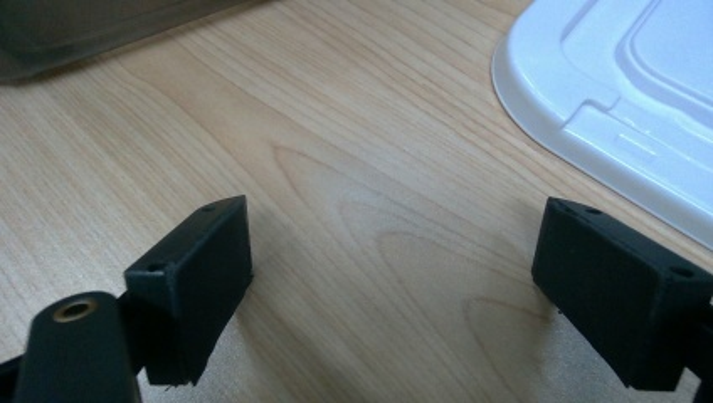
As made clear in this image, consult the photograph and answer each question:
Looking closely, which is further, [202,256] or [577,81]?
[577,81]

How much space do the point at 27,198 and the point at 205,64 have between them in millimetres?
74

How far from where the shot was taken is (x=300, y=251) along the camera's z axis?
0.343 feet

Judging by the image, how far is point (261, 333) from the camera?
0.094m

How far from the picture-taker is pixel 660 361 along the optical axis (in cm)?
6.2

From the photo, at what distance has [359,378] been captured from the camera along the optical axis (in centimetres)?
8.9

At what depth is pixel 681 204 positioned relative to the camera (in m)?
0.104

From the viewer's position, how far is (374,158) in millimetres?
119

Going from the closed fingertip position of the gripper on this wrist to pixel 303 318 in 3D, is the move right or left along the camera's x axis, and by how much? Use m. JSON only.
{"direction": "left", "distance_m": 0.023}

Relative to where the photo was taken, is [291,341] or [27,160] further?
[27,160]

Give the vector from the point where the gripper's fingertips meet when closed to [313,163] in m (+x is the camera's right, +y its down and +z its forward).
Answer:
(-0.022, -0.019, 0.006)

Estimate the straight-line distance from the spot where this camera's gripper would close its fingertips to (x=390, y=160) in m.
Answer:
0.021

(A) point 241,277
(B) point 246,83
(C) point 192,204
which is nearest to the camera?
(A) point 241,277

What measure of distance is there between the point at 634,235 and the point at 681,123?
7.5 cm

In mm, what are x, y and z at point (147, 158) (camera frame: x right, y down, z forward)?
(-69, -14, 120)

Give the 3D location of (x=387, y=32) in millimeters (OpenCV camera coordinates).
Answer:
(13, -69, 148)

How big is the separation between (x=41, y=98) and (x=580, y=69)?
193 millimetres

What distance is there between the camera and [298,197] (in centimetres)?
11.3

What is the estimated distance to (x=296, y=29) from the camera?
14.9 centimetres

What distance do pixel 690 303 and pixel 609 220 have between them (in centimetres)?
2.1

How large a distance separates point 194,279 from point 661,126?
0.138 meters

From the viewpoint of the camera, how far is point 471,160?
0.119 m

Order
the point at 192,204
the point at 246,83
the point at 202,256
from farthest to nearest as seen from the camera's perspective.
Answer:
the point at 246,83 > the point at 192,204 > the point at 202,256

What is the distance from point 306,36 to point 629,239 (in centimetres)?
13.0

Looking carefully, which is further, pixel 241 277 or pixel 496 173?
pixel 496 173

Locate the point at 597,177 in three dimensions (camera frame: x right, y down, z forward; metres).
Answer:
(0.076, -0.008, 0.115)

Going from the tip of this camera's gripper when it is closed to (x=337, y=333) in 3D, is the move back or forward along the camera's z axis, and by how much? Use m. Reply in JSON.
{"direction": "back", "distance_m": 0.018}
